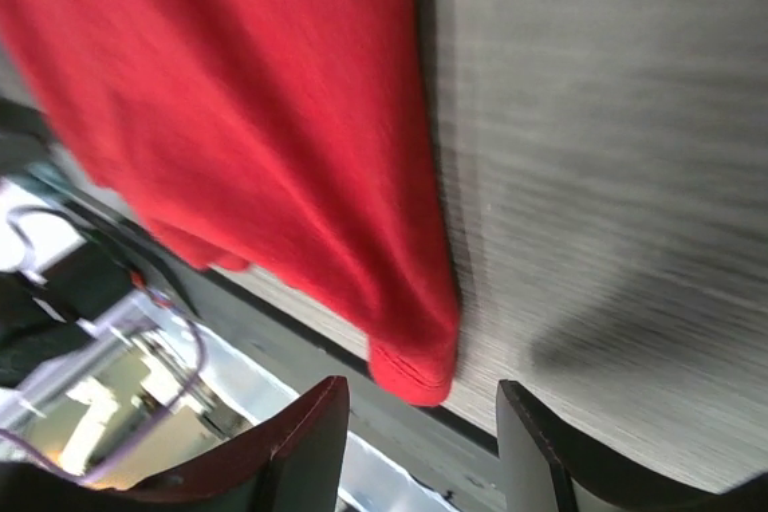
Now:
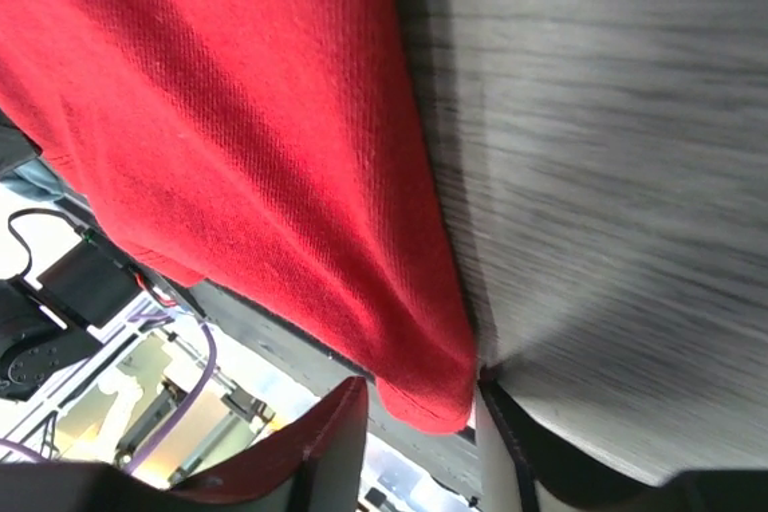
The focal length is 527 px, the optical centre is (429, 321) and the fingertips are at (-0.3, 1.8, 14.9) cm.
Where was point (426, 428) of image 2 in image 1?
[412, 399]
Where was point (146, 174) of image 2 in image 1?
[183, 157]
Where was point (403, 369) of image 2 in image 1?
[396, 332]
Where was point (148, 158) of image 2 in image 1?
[187, 143]
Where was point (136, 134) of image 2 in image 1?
[179, 123]
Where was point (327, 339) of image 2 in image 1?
[330, 306]
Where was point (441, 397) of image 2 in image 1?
[427, 360]
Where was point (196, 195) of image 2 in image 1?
[227, 175]
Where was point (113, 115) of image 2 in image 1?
[161, 108]
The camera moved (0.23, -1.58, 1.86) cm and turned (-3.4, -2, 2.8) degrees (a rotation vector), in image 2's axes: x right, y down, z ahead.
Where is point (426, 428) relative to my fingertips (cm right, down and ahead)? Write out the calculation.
Match in image 1: (412, 399)
Lens distortion: small
Corrected for the turn = (412, 399) rotated by (3.4, 2, -2.8) degrees = (433, 368)
Parallax in y = 368 − 428 = -60 px
Pixels from centre = 368 − 321 = 47 px
Depth = (focal length × move down − pixels from centre × move ahead) ÷ parallax = (527 × (-1.58) − 47 × 1.86) ÷ (-60) = (-832.66 − 87.42) ÷ (-60) = -920.08 ÷ (-60) = 15.3 cm
Right of the camera = (x − centre x) × depth ÷ focal length = (426 − 429) × 15.3 ÷ 527 = -0.1 cm
Down from the camera = (y − centre y) × depth ÷ focal length = (428 − 321) × 15.3 ÷ 527 = 3.1 cm
From the fingertips = (right, down, depth) − fingertips = (-0.1, 3.1, 15.3) − (-0.3, 1.8, 14.9) = (0.2, 1.3, 0.4) cm
Between the fingers? maybe
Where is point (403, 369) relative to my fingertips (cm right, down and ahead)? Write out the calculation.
Match in image 1: (396, 332)
Lens distortion: small
Corrected for the turn = (396, 332) rotated by (3.4, 2, -2.8) degrees = (414, 302)
Parallax in y = 302 − 369 = -67 px
Pixels from centre = 302 − 321 = -19 px
Depth = (focal length × move down − pixels from centre × move ahead) ÷ parallax = (527 × (-1.58) − (-19) × 1.86) ÷ (-67) = (-832.66 − (-35.34)) ÷ (-67) = -797.32 ÷ (-67) = 11.9 cm
Right of the camera = (x − centre x) × depth ÷ focal length = (403 − 429) × 11.9 ÷ 527 = -0.6 cm
Down from the camera = (y − centre y) × depth ÷ focal length = (369 − 321) × 11.9 ÷ 527 = 1.1 cm
From the fingertips = (right, down, depth) − fingertips = (-0.6, 1.1, 11.9) − (-0.3, 1.8, 14.9) = (-0.3, -0.7, -3.0) cm
Between the fingers? no
